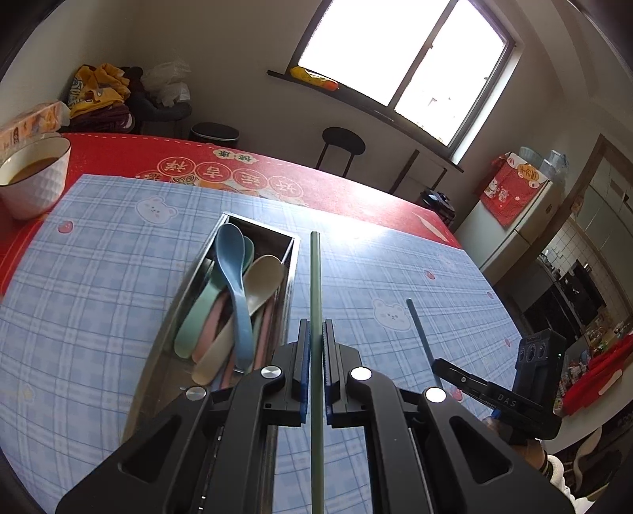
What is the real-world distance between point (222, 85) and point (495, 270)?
7.375 feet

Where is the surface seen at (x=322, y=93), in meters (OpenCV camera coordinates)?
(0.039, -0.863, 1.026)

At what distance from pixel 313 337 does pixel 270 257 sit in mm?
152

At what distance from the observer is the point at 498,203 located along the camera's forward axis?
4.800ft

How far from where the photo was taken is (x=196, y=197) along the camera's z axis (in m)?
0.33

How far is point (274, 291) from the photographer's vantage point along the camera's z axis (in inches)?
9.73

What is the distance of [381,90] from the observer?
1.18 meters

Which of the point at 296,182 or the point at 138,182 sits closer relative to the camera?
the point at 138,182

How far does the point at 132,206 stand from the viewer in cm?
25.8

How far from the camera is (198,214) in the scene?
30.3 centimetres

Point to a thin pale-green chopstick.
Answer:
(315,285)

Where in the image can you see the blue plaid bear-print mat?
[99,277]

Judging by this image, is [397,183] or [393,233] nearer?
[393,233]

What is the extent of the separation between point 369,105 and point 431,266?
120.1 cm

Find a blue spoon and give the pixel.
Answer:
(235, 277)

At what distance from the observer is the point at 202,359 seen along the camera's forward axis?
0.17 meters

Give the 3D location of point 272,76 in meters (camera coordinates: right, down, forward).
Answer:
(-0.203, -0.895, 0.907)

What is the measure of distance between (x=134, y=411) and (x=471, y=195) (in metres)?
2.34

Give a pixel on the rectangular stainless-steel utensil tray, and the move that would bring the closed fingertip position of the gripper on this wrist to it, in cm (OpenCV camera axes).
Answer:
[291, 253], offset (-2.5, -4.5, 13.6)

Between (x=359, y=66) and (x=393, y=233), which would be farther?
(x=359, y=66)

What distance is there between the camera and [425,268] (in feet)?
1.53
